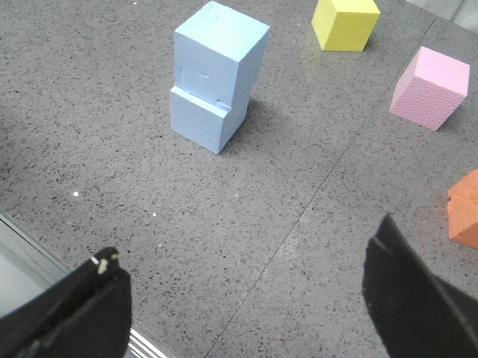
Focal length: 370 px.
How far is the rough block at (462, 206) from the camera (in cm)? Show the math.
Real span ≈ 6.5 cm
Edge pixels: (462, 179), (462, 243)
Apparent span = 243 - 179 = 64 px
Depth = focal length * real span / apparent span = 370 * 6.5 / 64 = 37.6 cm
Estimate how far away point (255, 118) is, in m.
0.421
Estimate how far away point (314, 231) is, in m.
0.349
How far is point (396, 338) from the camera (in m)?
0.095
